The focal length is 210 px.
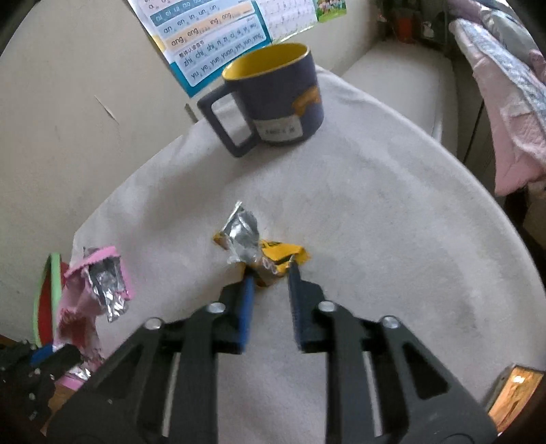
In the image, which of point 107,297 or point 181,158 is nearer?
point 107,297

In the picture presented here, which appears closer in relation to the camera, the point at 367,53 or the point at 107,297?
the point at 107,297

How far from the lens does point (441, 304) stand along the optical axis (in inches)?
3.77

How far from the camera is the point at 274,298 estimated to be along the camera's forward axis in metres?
0.136

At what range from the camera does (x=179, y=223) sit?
7.67 inches

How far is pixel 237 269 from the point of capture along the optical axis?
0.506 ft

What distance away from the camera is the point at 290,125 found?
0.177m

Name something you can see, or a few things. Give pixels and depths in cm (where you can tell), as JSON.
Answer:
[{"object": "table", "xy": [392, 222], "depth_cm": 13.5}, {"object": "yellow wrapper", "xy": [280, 254], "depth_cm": 13.2}, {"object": "bin", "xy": [47, 303]}]

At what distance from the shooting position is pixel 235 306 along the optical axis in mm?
82

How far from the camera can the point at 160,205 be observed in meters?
0.217

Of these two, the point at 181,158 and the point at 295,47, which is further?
the point at 181,158

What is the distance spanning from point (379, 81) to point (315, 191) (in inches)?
48.09

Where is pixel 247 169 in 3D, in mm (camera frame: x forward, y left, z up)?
(199, 24, 44)

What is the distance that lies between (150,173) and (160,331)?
0.839 feet

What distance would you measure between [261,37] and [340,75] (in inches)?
26.80

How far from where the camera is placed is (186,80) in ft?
1.483

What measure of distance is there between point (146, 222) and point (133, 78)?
1.323 feet

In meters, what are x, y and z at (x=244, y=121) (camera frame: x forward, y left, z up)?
(0.240, 0.034, 0.115)
